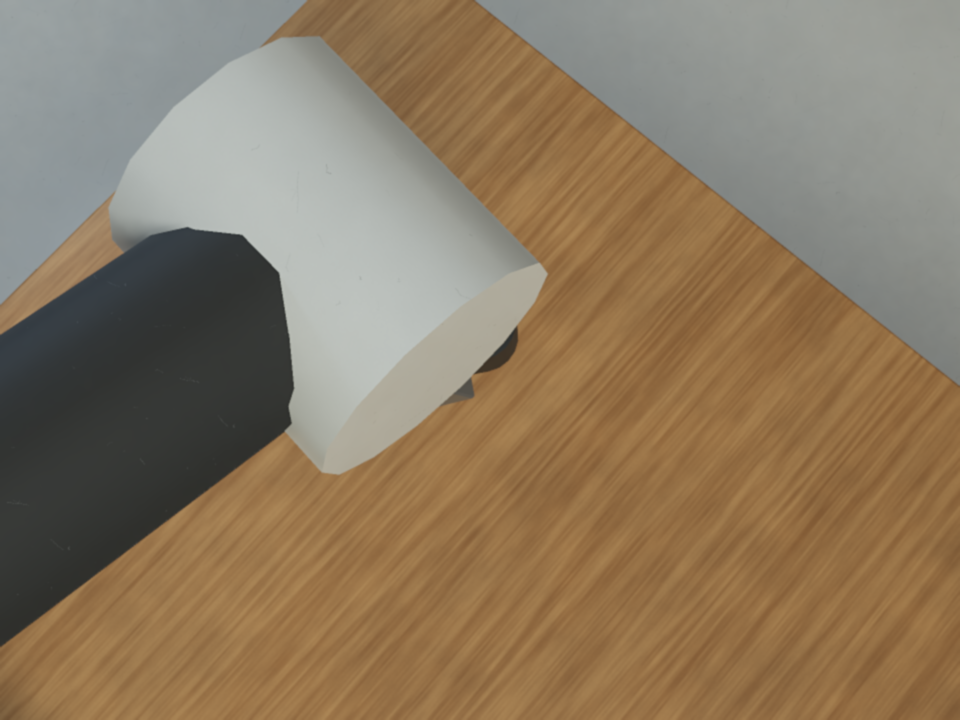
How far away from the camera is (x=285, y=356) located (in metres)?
0.486

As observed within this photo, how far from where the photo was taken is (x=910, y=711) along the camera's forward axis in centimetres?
97.6

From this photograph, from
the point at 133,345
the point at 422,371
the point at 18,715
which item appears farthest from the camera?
the point at 18,715

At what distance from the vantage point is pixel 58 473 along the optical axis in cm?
45.0

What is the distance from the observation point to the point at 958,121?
1.748 meters

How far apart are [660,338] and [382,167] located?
568mm

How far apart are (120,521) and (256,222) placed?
0.103m

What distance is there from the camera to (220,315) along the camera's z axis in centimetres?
47.5

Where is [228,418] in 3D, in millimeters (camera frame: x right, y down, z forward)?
(-79, 18, 479)

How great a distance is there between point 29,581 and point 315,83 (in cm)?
18.4

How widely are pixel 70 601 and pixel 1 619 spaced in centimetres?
55.6

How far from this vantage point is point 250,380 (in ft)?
1.574

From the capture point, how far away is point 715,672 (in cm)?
98.1

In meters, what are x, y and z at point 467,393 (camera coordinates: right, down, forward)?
(-0.006, 0.017, 0.790)

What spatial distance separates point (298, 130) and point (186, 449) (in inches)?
4.28

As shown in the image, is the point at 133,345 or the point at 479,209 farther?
the point at 479,209

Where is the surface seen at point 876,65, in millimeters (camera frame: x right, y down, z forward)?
(460, -342, 1765)

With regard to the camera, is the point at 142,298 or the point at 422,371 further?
the point at 422,371

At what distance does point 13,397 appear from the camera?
1.484 ft

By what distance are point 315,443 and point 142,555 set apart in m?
0.535

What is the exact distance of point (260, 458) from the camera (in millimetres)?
1015

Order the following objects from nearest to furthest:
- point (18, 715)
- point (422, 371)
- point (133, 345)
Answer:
point (133, 345)
point (422, 371)
point (18, 715)
